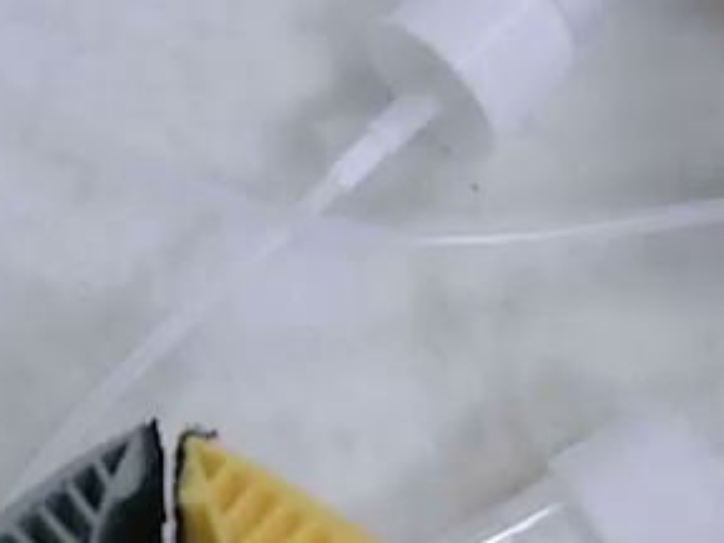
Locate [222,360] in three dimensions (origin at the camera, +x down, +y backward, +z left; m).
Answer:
(0.013, -0.159, 0.020)

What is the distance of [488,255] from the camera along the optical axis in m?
0.163

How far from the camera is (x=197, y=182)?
0.537 feet

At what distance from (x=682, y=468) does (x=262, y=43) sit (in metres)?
0.084

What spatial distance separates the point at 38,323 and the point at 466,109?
67 millimetres

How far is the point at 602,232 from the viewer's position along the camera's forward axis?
16.4cm

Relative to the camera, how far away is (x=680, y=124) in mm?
168

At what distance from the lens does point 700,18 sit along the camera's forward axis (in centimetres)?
17.1

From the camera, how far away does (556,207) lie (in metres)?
0.165

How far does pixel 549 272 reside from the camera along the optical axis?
163 mm

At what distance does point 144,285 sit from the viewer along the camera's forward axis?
0.526 feet

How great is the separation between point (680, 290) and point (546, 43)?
0.039m

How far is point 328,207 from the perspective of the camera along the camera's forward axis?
0.164m

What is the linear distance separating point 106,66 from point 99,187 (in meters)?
0.019

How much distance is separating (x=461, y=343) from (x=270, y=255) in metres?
0.030

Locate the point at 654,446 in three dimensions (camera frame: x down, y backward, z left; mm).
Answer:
(23, -157, -39)

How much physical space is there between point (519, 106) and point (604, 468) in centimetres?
5.0

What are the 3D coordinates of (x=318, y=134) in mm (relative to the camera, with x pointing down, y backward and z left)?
(-20, -166, 6)
